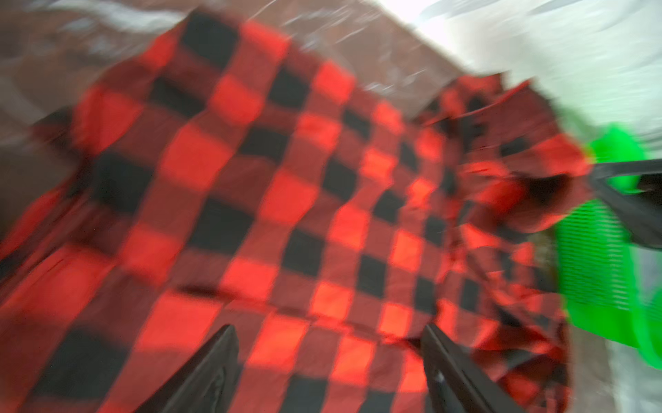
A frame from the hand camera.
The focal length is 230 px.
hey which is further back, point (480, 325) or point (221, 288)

Point (480, 325).

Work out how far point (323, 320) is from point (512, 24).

49.7 cm.

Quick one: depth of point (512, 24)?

36.8 cm.

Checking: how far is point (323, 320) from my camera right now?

21.6 cm.

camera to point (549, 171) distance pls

19.5 cm.

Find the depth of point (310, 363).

20.4 cm.

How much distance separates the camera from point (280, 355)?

19.5 cm.

